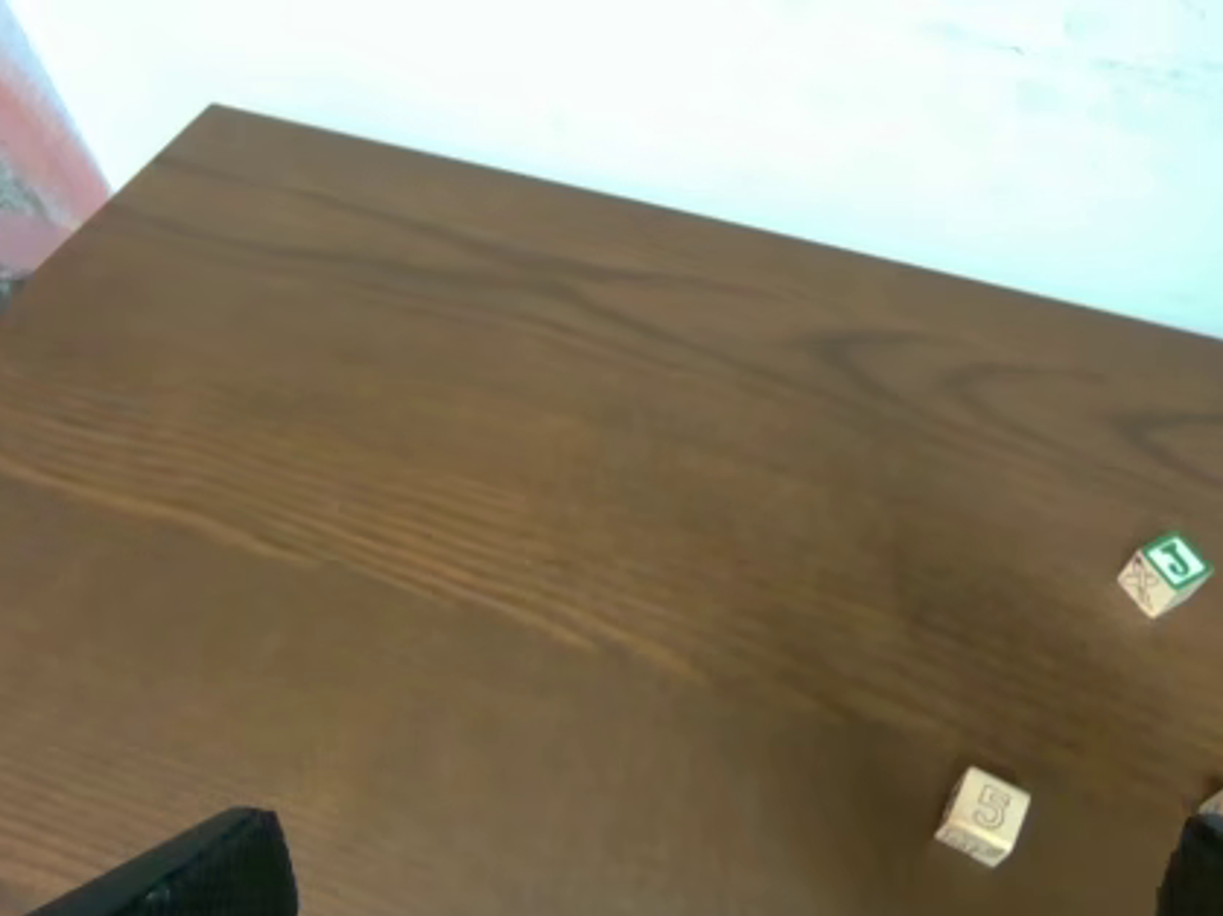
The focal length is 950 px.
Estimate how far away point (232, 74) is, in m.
0.737
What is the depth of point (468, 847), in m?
0.434
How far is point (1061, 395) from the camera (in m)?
0.609
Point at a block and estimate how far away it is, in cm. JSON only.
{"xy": [988, 803], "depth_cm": 42.8}
